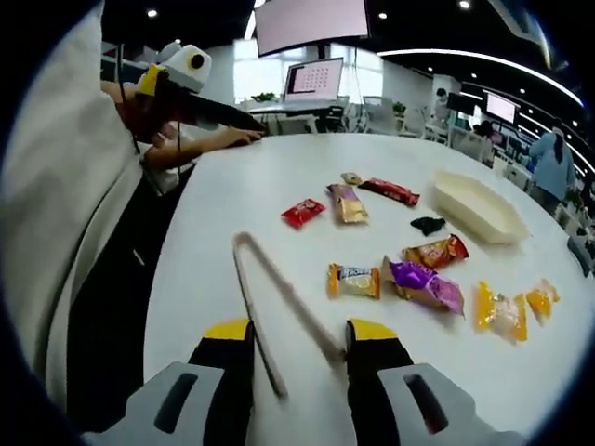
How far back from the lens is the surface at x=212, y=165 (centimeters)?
39.7
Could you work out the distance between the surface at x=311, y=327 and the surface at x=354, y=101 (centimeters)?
467.4
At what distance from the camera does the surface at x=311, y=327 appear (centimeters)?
12.1
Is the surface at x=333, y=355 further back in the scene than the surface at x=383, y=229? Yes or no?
no
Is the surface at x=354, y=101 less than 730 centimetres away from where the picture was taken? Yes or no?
yes
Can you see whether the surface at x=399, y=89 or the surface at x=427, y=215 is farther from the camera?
surface at x=399, y=89
